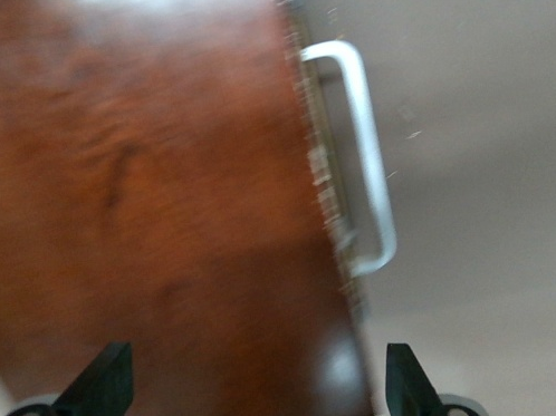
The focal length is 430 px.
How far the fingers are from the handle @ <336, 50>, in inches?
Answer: 12.7
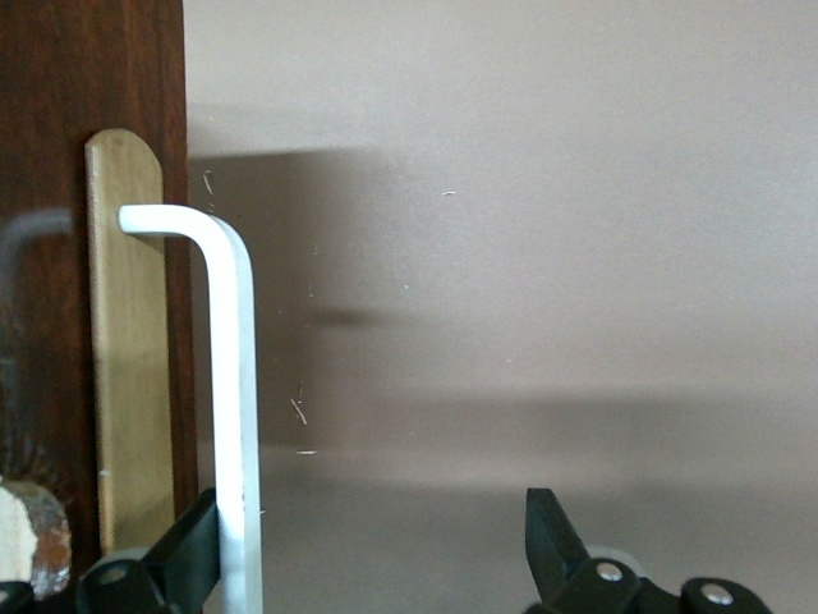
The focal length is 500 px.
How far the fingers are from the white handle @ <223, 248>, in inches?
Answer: 3.7
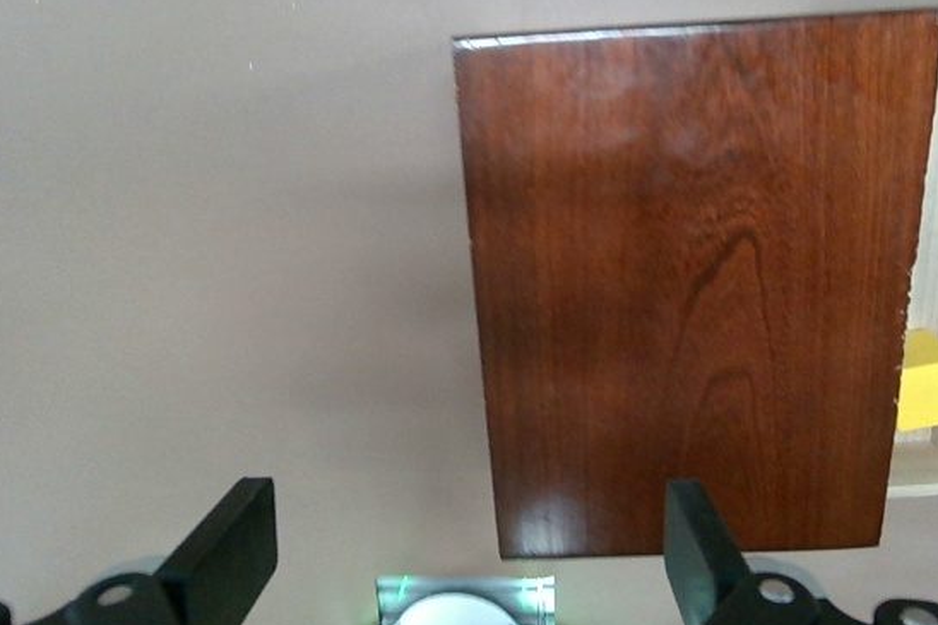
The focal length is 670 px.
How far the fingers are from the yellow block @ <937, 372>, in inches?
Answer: 16.0
